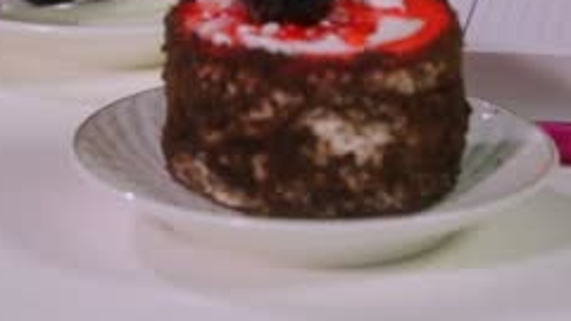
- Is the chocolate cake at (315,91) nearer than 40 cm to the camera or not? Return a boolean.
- false
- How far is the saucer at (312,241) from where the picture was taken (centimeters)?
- 76.3 cm
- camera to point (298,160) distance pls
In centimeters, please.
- 76.6 cm
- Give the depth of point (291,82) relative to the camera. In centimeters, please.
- 76.4 cm
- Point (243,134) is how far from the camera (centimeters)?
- 77.0 cm
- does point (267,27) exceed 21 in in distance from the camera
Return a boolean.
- true
